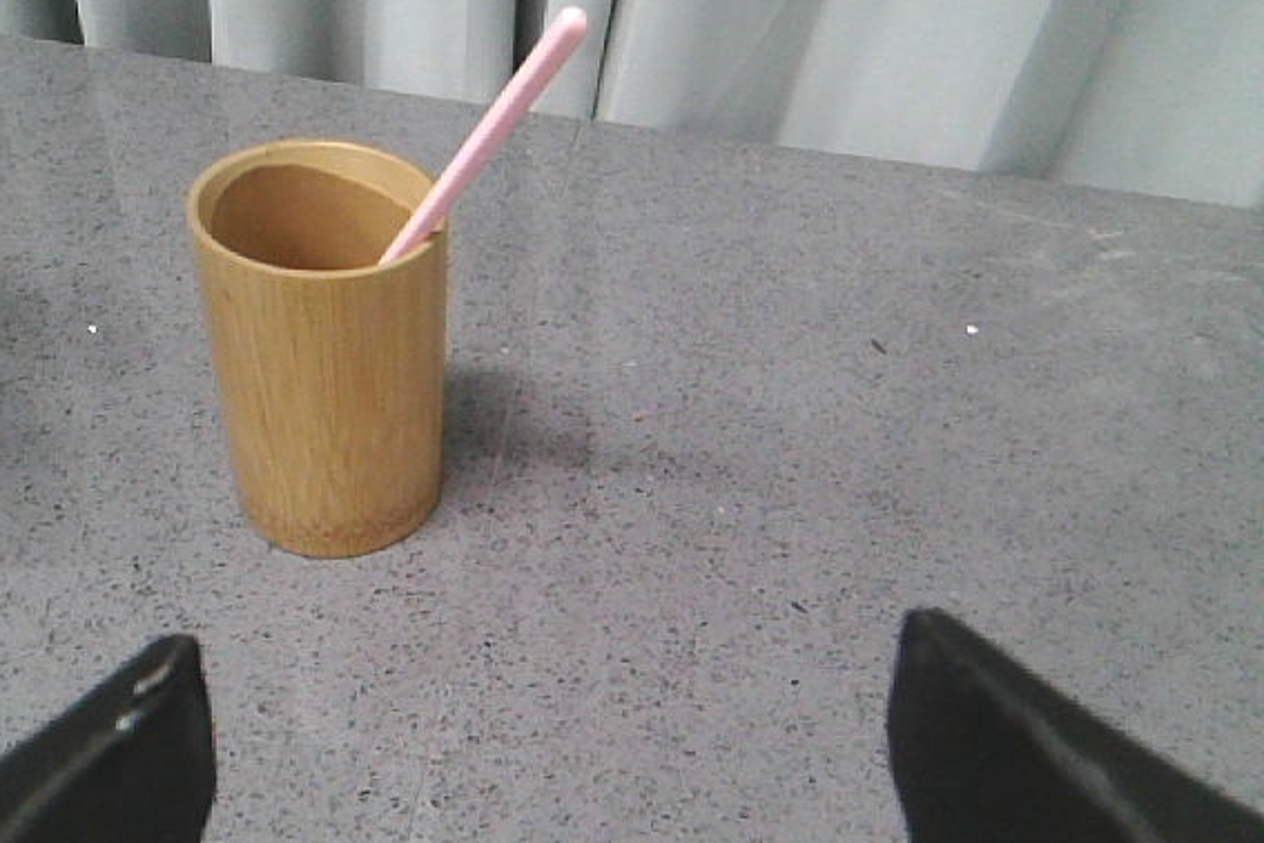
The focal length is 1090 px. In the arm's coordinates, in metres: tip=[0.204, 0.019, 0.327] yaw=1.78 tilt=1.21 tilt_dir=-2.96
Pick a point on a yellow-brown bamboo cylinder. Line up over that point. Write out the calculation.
Yellow-brown bamboo cylinder: pixel (322, 353)
Going straight down, the gripper lands: below the picture
Gap right in the picture: about -0.067 m
Gap up in the picture: about 0.197 m
Picture right, in the arm's axes = (cos(yaw), sin(yaw)) = (cos(1.78), sin(1.78)) = (-0.208, 0.978)
Picture up, in the arm's axes = (-sin(yaw), cos(yaw)) = (-0.978, -0.208)
Move = gap right * picture right + gap up * picture up = -0.067 * (-0.208, 0.978) + 0.197 * (-0.978, -0.208) = (-0.179, -0.107) m
Goal = tip + move = (0.204, 0.019) + (-0.179, -0.107) = (0.025, -0.088) m
Distance to move = sqrt((-0.179)^2 + (-0.107)^2) = 0.209 m
Lined up already (within 0.02 m)? 0.209 >= 0.02, so no
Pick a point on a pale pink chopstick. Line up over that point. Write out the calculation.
Pale pink chopstick: pixel (482, 130)
Going straight down, the gripper lands: below the picture
Gap right in the picture: about -0.017 m
Gap up in the picture: about 0.212 m
Picture right, in the arm's axes = (cos(yaw), sin(yaw)) = (cos(1.78), sin(1.78)) = (-0.208, 0.978)
Picture up, in the arm's axes = (-sin(yaw), cos(yaw)) = (-0.978, -0.208)
Move = gap right * picture right + gap up * picture up = -0.017 * (-0.208, 0.978) + 0.212 * (-0.978, -0.208) = (-0.204, -0.061) m
Goal = tip + move = (0.204, 0.019) + (-0.204, -0.061) = (0.000, -0.042) m
Distance to move = sqrt((-0.204)^2 + (-0.061)^2) = 0.213 m
Lined up already (within 0.02 m)? 0.213 >= 0.02, so no
